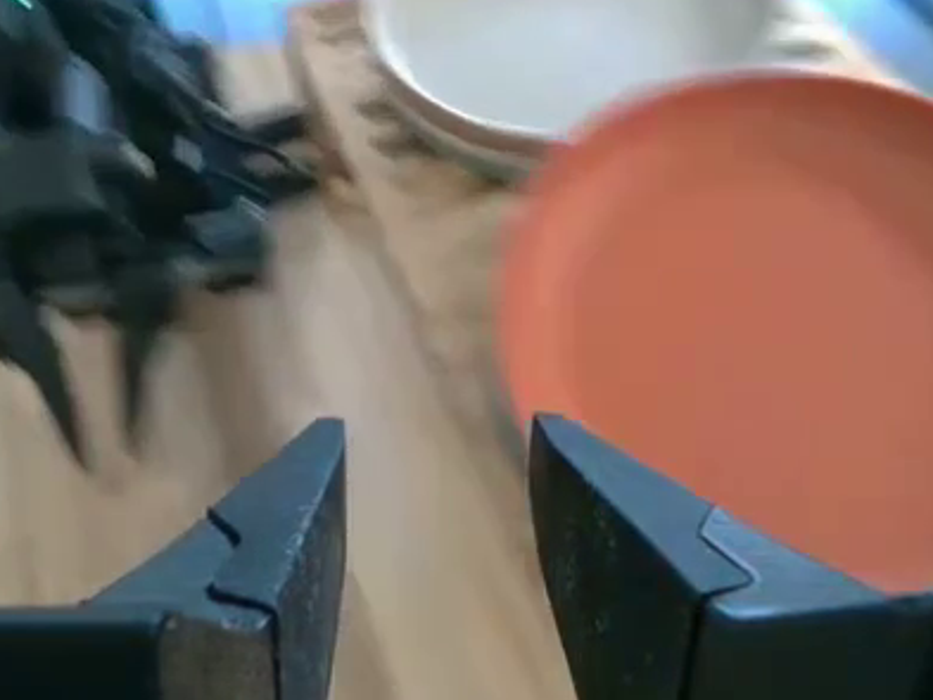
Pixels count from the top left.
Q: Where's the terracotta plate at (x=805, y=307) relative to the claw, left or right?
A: right
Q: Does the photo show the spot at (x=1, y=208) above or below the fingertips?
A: above
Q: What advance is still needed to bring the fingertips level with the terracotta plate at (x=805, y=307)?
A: 151 mm
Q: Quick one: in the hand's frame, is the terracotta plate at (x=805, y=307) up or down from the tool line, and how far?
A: down by 33 mm
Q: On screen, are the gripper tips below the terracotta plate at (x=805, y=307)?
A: yes
